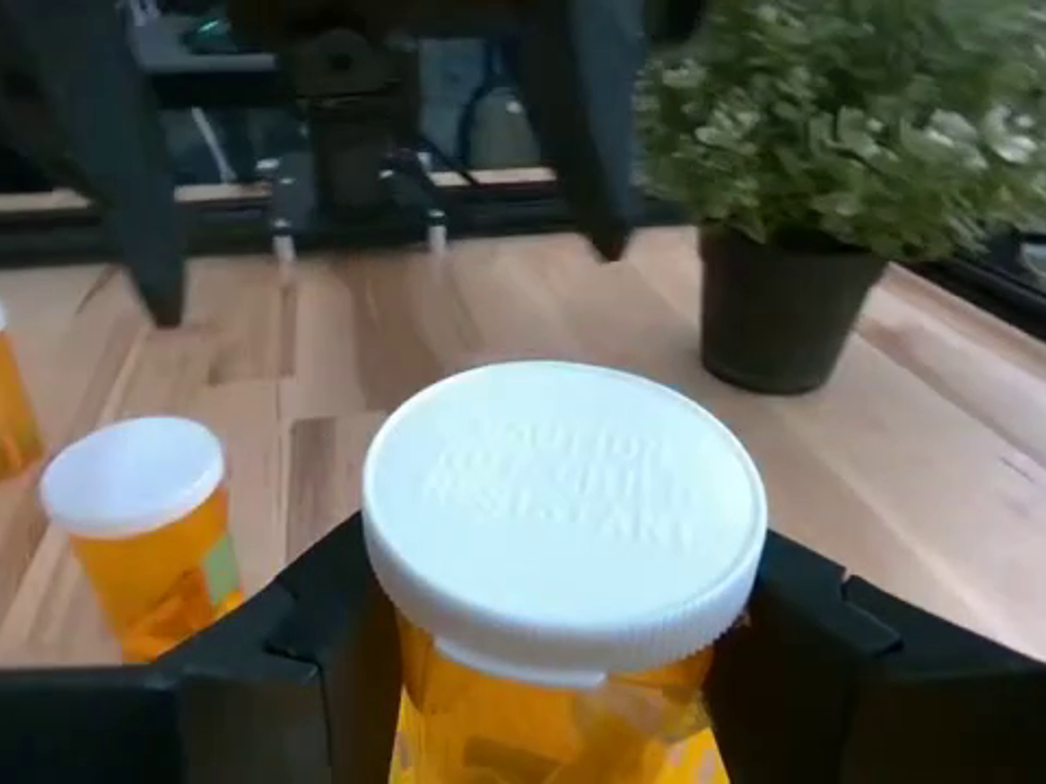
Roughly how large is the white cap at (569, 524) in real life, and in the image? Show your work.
Physical span ~ 4.0 cm
Endpoints: (367, 524), (765, 524)
Apparent span = 765 - 367 = 398 px
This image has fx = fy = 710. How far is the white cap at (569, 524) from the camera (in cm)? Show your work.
Distance from the camera = focal length * physical span / apparent span = 710 * 4.0 / 398 = 7.1 cm
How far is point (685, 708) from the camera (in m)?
0.08
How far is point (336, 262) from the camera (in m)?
0.49
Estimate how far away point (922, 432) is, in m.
0.32
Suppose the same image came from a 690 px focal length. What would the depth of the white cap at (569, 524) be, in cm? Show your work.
Distance from the camera = focal length * physical span / apparent span = 690 * 4.0 / 398 = 6.9 cm
